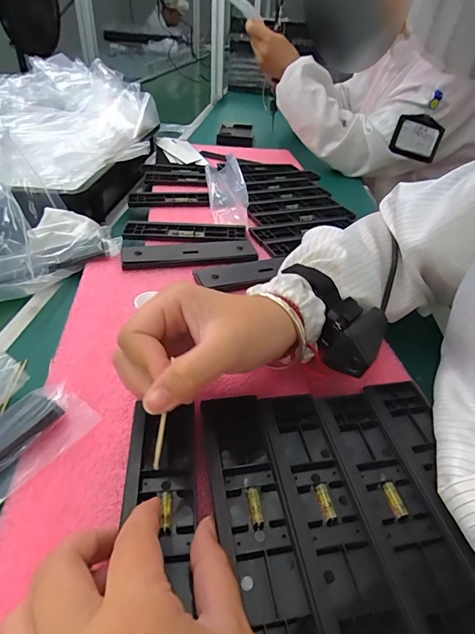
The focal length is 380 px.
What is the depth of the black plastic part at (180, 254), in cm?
45.6
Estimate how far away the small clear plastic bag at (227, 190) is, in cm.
60.3
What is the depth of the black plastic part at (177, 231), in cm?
49.8
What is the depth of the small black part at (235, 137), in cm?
96.7
